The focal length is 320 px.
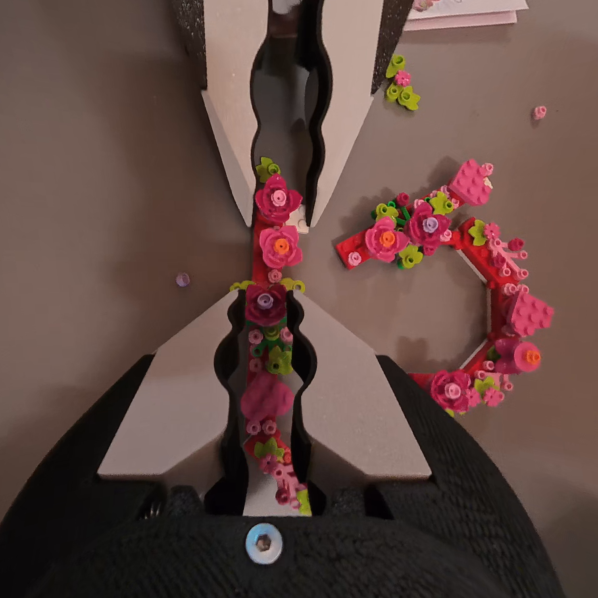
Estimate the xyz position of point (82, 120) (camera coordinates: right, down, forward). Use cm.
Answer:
(-12.0, -9.7, 17.2)

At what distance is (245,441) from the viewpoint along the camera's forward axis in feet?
0.539

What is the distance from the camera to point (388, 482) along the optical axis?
0.206 ft

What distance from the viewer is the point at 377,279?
0.200m

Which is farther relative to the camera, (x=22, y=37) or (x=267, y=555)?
(x=22, y=37)

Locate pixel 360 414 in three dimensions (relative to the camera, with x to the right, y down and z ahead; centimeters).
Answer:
(1.4, 2.8, 7.7)

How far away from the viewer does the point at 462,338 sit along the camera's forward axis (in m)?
0.207

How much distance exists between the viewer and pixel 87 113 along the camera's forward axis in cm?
17.3

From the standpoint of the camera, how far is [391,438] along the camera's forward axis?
0.071 meters

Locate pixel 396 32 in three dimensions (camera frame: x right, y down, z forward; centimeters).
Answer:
(3.8, -10.8, 14.4)

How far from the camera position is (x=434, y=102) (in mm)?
227

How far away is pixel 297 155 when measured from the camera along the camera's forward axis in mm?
199

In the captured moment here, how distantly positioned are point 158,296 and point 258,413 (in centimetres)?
8.3

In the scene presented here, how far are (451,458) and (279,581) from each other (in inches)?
1.69

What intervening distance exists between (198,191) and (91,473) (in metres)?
0.158

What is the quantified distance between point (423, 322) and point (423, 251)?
0.042m

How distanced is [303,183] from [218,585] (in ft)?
0.625

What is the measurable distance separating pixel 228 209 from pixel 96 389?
0.121 metres

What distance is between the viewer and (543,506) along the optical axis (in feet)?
0.663
